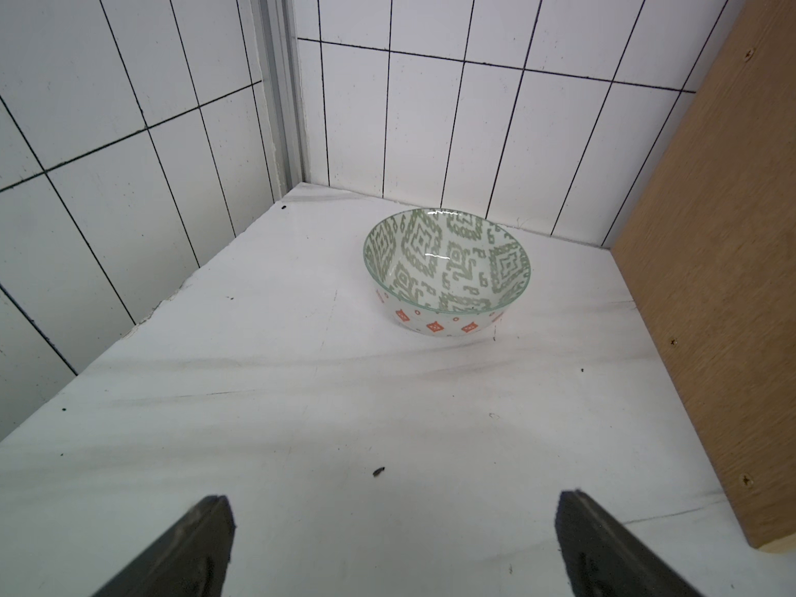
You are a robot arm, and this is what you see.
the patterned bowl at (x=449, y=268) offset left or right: right by 5 cm
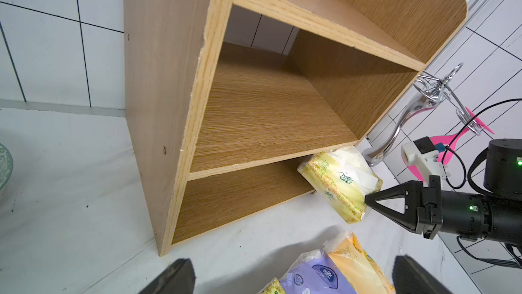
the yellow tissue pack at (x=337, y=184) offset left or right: right by 8 cm
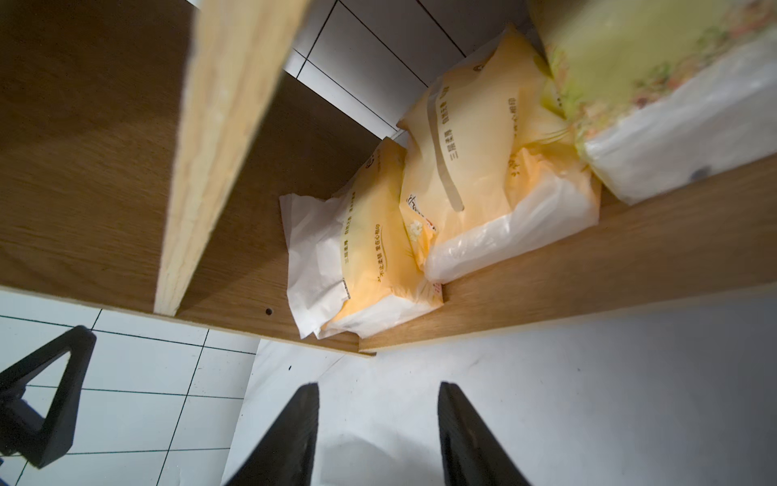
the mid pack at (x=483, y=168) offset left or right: right by 5 cm
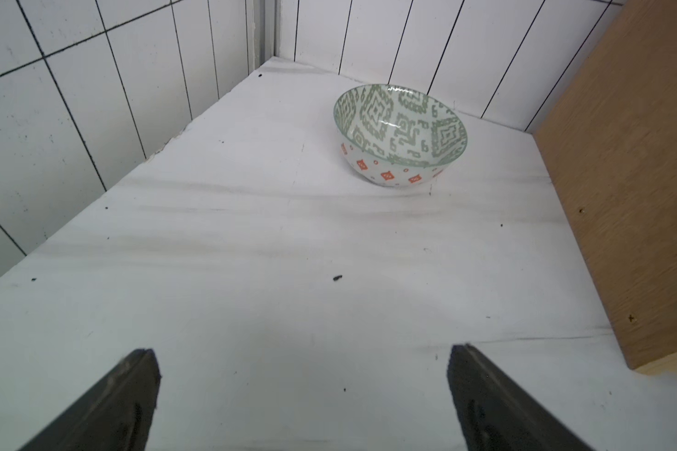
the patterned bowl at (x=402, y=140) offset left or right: right by 11 cm
